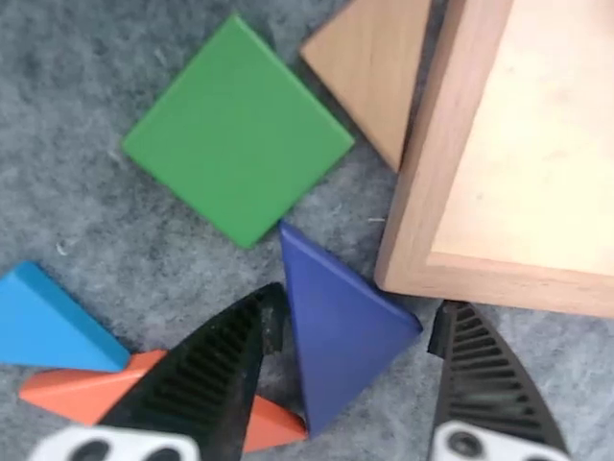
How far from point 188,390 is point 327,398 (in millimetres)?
61

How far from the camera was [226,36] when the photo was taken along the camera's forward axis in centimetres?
9.5

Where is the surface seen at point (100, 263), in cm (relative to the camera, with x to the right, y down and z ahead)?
(-5.4, 1.0, 11.7)

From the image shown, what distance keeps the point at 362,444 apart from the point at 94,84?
142 mm

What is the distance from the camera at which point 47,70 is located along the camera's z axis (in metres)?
0.098

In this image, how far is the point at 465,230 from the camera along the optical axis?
0.415 ft

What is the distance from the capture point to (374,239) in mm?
129

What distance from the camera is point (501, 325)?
145 millimetres

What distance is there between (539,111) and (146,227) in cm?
10.9

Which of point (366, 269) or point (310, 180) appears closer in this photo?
point (310, 180)

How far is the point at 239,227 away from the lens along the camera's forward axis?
0.112 metres

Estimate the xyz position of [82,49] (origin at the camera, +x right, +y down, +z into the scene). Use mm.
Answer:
(-49, -39, 98)

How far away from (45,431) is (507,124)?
16.7 centimetres

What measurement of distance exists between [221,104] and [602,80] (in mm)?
101

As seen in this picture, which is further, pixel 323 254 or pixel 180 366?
pixel 323 254

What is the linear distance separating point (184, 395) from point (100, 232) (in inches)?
2.04

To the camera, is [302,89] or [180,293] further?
[180,293]

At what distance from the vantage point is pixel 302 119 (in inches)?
4.12

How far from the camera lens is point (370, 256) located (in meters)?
0.131

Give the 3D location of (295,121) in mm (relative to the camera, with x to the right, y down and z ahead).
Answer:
(-2, -25, 104)

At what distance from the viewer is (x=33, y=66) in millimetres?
98
